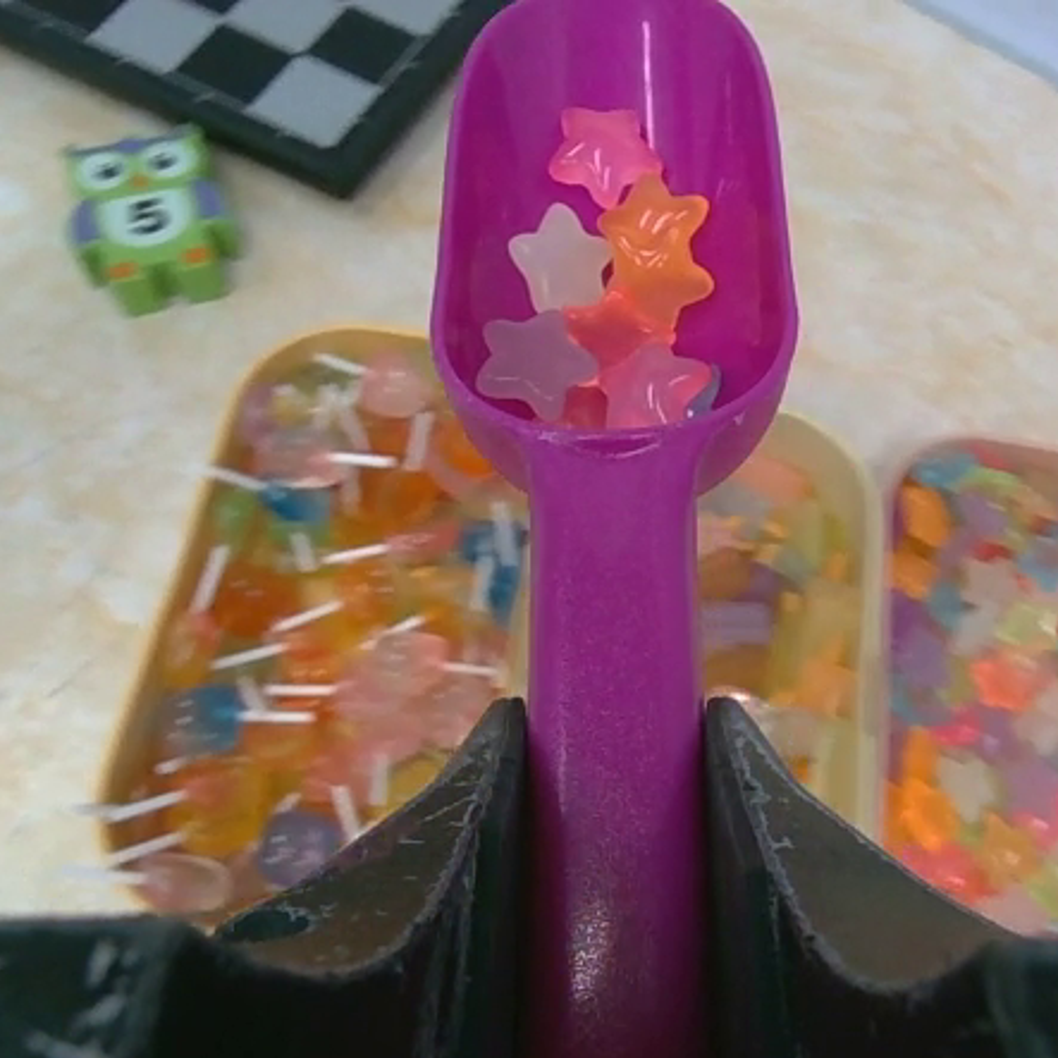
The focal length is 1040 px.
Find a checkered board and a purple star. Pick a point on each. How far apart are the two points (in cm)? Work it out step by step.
Checkered board: pixel (306, 77), depth ≈ 40.3 cm
Purple star: pixel (538, 364), depth ≈ 17.6 cm
Offset in the image plane ≈ 19.9 cm
Depth offset = 40.3 - 17.6 = 22.7 cm
Straight-line distance = √(offset in the image plane² + depth offset²) = √(19.9² + 22.7²) = 30.2 cm
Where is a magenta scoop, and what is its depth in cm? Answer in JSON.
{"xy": [657, 58], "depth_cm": 20.0}
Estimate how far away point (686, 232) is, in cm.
19.0
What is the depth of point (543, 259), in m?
0.19
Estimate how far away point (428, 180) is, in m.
0.41
